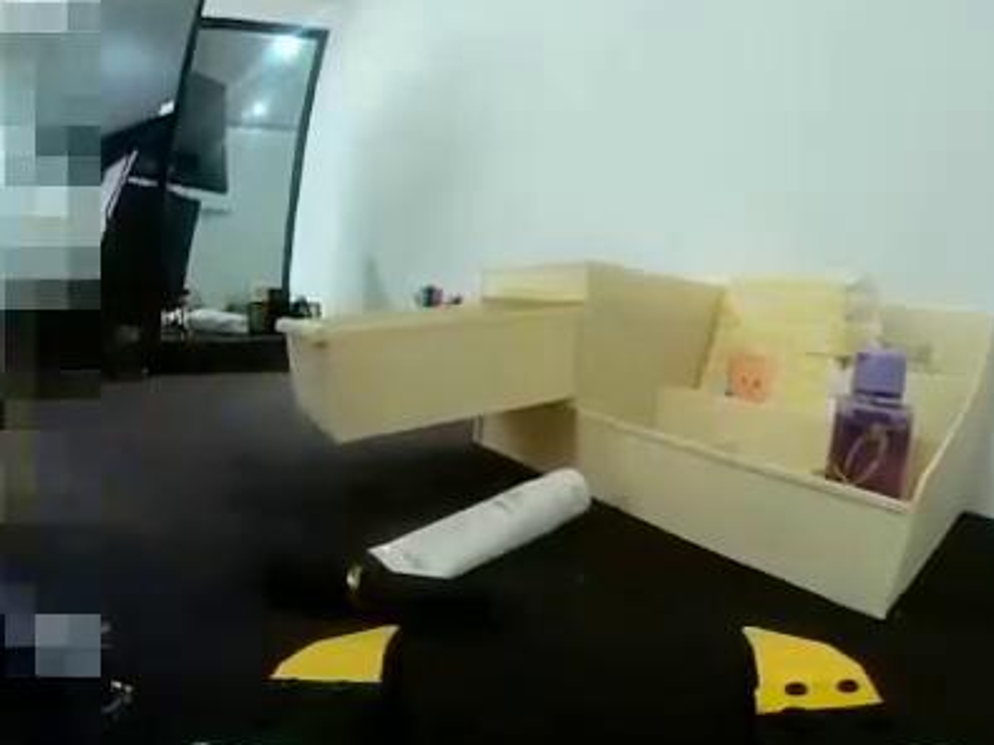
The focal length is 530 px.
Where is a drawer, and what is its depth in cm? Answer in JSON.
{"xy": [373, 373], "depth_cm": 24.9}
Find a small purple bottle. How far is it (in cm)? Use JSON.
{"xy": [871, 431], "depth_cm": 21.9}
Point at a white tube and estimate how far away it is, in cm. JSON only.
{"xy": [464, 542], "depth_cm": 22.8}
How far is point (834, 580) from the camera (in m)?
0.205
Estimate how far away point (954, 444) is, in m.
0.210
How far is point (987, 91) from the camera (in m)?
0.267
